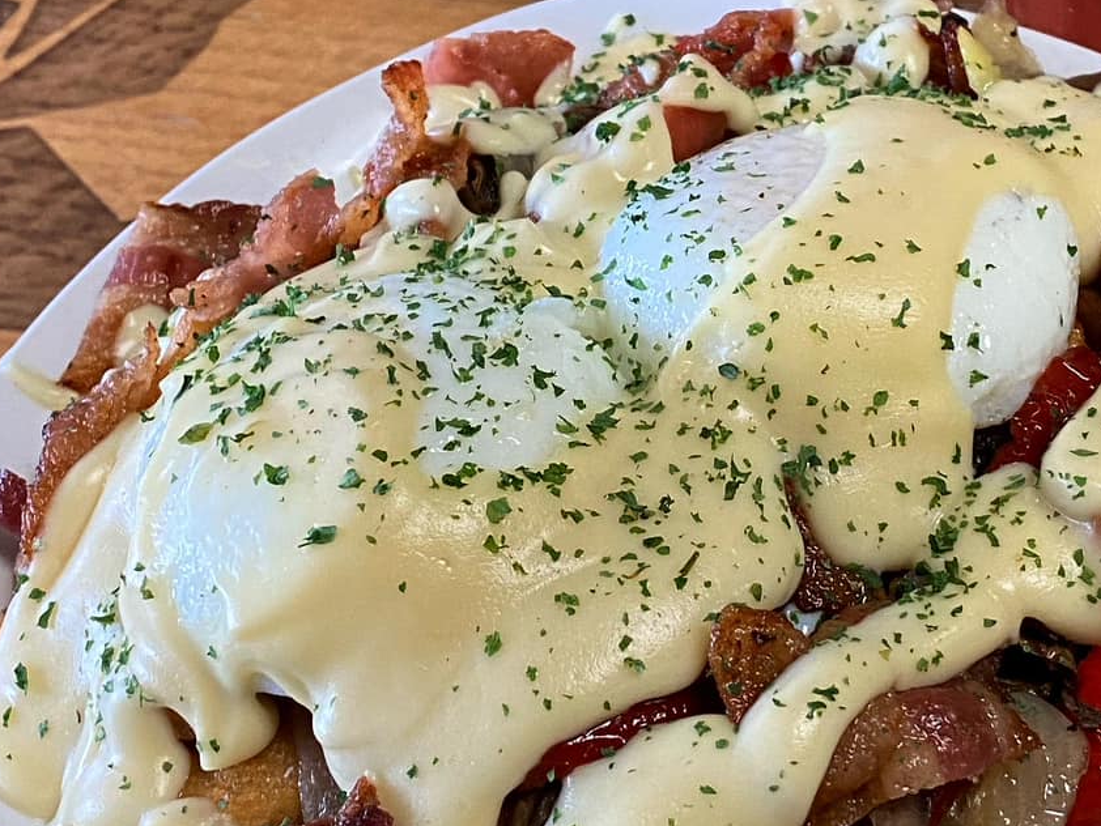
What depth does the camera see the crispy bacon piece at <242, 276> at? around 50.8 cm
